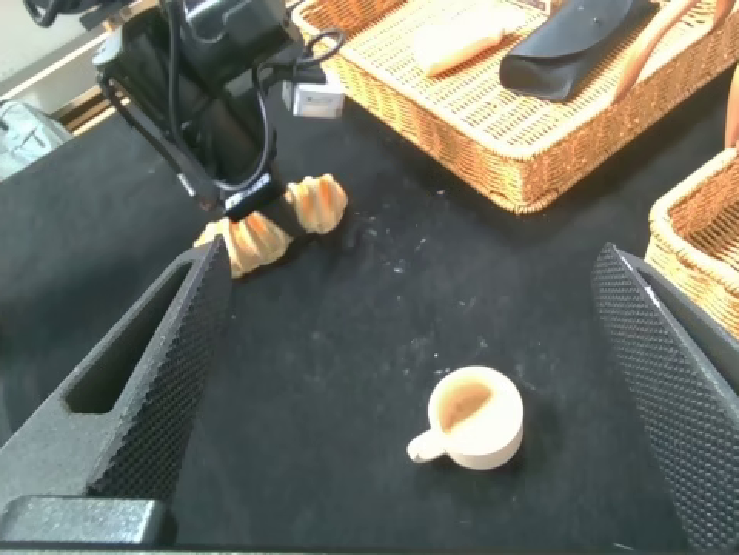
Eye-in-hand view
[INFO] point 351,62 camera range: 51.1 cm
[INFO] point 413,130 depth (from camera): 49.2 cm
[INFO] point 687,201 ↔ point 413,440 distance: 23.2 cm
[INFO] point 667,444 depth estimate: 9.6 cm
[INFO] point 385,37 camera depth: 63.0 cm
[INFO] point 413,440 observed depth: 30.6 cm
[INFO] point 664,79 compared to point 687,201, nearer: point 687,201
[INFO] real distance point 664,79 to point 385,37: 34.4 cm
